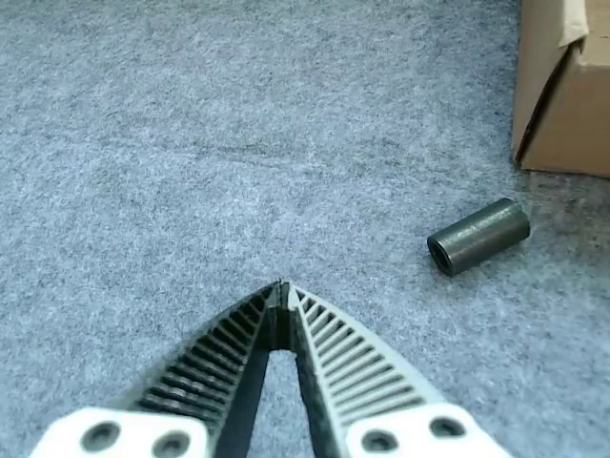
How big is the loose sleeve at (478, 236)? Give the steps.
Physical span ~ 3.6 cm
Endpoints: (434, 260), (524, 213)
Span in pixels = sqrt((524 - 434)**2 + (260 - 213)**2) = 102 px
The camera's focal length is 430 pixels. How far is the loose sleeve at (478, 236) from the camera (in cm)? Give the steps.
Depth = focal length * physical span / span in pixels = 430 * 3.6 / 102 = 15.2 cm
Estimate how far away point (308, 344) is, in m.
0.101
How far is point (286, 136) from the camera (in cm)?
21.2
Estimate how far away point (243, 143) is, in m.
0.215
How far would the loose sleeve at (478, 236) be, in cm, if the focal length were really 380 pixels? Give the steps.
Depth = focal length * physical span / span in pixels = 380 * 3.6 / 102 = 13.4 cm
